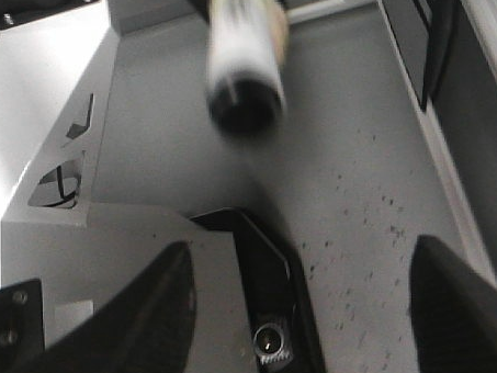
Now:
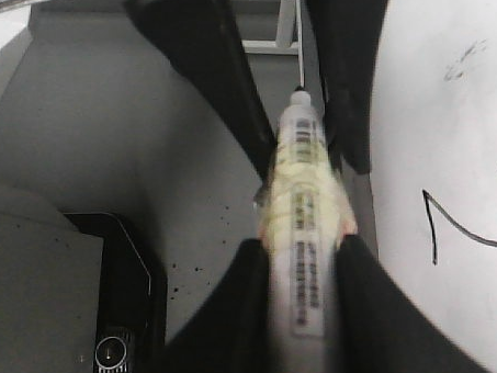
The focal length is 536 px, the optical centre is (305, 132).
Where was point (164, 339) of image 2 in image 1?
[313, 318]
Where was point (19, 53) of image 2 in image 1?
[110, 57]
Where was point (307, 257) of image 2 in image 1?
moved
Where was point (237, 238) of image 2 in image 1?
[358, 203]
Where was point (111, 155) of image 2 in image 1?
[215, 153]
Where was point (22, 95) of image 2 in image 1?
[120, 119]
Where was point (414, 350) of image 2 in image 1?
on the gripper
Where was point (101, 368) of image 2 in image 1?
[263, 358]
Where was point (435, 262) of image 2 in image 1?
out of view
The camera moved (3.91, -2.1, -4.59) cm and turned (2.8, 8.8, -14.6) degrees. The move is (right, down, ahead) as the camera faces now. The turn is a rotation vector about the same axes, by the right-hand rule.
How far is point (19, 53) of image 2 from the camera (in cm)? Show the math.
Match in image 1: (110, 57)
Lens distortion: small
With the camera's turn undone = (110, 57) rotated by (-2.8, -8.8, 14.6) degrees = (38, 19)
Parallax in y = 19 − 53 = -34 px
Pixels from centre = 19 − 132 = -113 px
Depth = (focal length × move down − pixels from centre × move ahead) / parallax = (536 × (-2.1) − (-113) × (-4.59)) / (-34) = (-1125.6 − 518.67) / (-34) = -1644.27 / (-34) = 48.4 cm
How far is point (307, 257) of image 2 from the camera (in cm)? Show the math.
Match in image 1: it moved, so can't triangulate
Estimated depth ≈ 10.3 cm
